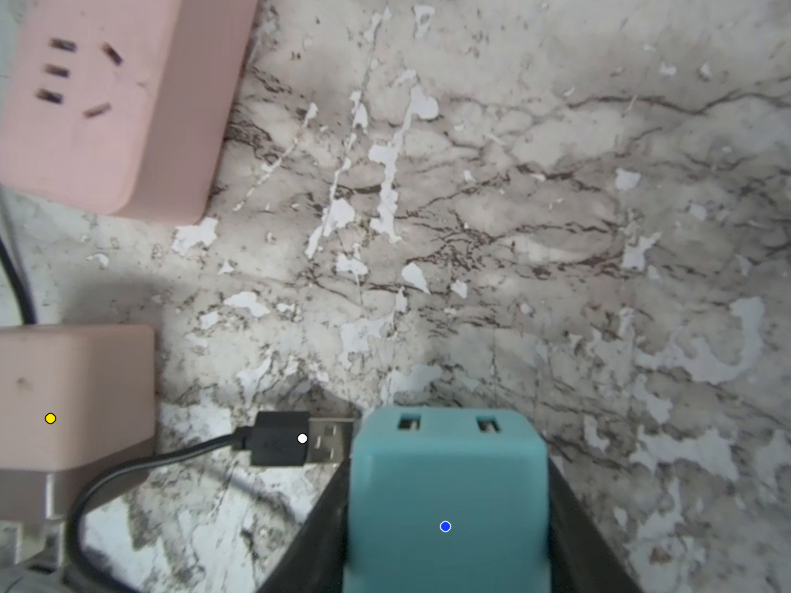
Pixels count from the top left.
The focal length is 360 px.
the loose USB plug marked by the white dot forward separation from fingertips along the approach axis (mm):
7
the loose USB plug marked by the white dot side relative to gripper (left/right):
left
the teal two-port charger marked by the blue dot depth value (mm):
68
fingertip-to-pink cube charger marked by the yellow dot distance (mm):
98
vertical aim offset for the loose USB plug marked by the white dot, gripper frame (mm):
up: 6
